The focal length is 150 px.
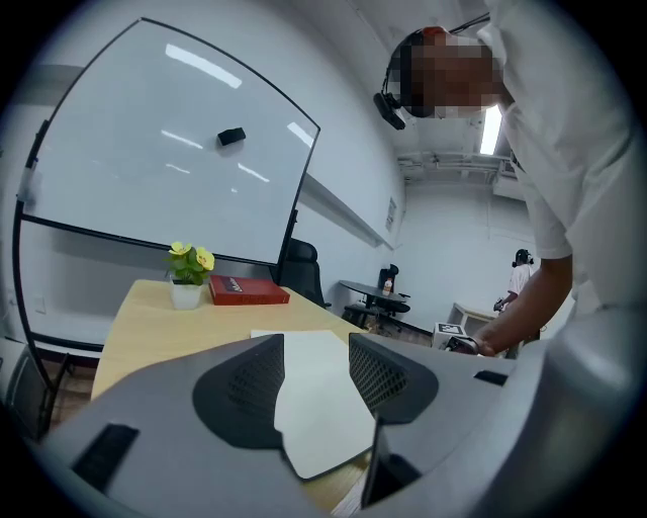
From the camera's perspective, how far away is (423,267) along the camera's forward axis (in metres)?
2.640

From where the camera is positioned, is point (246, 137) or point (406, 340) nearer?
point (246, 137)

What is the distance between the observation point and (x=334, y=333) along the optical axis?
40.5 cm

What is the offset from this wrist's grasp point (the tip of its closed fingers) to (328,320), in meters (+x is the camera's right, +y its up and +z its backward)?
(0.015, -0.150, -0.377)

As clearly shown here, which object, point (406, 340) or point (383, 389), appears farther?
point (406, 340)

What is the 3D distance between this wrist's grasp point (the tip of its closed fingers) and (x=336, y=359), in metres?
0.224

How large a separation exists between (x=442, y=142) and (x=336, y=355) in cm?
327.9

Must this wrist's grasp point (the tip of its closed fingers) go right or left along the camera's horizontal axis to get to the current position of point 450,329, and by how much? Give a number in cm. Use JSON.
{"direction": "right", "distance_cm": 26.1}

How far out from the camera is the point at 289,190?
2.490 ft

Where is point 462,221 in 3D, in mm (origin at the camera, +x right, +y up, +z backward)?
(2669, 716, -2242)

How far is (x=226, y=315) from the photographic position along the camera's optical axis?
1.104 feet

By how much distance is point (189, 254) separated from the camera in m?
0.272

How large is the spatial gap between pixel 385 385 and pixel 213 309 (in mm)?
418

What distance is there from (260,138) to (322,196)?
83.4cm

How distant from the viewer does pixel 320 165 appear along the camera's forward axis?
1.067 metres

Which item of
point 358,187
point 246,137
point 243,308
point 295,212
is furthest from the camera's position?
point 358,187

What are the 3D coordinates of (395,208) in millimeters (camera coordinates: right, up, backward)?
(1402, 940, -2636)

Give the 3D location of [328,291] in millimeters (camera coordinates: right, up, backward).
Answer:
(80, -379, -1730)

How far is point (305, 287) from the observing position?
45.76 inches

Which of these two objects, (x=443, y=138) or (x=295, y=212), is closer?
(x=295, y=212)

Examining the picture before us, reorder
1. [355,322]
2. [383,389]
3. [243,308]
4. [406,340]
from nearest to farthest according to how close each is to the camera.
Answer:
[383,389], [243,308], [355,322], [406,340]

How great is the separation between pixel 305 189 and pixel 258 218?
26.62 inches

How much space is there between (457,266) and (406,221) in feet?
4.438

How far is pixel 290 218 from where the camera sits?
0.803 metres

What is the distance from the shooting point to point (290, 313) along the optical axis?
469 millimetres

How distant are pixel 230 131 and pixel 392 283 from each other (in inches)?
125.30

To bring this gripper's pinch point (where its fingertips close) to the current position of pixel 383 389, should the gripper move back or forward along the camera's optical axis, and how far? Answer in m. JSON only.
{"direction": "back", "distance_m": 0.043}
